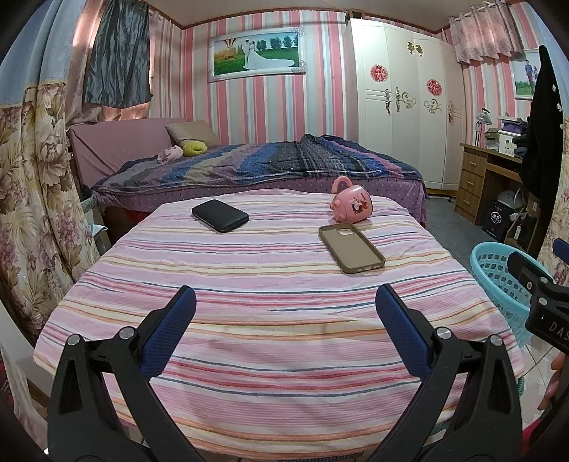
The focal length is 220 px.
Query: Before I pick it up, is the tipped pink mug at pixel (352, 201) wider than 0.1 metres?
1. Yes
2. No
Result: 2. No
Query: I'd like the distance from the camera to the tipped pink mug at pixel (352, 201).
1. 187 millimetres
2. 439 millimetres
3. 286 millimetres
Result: 2. 439 millimetres
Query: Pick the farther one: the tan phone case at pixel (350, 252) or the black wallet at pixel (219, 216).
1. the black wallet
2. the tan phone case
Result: 1. the black wallet
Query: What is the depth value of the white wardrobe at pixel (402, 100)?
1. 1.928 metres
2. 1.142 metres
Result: 1. 1.928 metres
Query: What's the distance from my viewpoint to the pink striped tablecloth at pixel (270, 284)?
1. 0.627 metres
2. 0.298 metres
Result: 2. 0.298 metres
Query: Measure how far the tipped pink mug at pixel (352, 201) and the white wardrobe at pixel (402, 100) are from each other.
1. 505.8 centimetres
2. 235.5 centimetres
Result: 2. 235.5 centimetres
